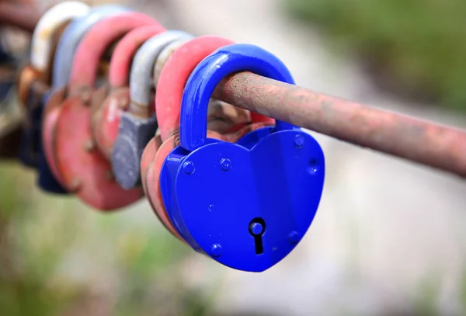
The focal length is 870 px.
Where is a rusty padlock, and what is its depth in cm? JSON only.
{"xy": [172, 116], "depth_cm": 49.5}
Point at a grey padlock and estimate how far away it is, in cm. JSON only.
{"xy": [139, 110], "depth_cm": 54.5}
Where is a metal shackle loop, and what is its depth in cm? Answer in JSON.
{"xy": [213, 78], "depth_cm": 45.7}
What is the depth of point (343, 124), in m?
0.397
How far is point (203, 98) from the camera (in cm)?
46.1
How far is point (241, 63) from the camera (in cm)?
46.4
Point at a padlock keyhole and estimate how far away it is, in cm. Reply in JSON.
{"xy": [258, 234], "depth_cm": 49.1}
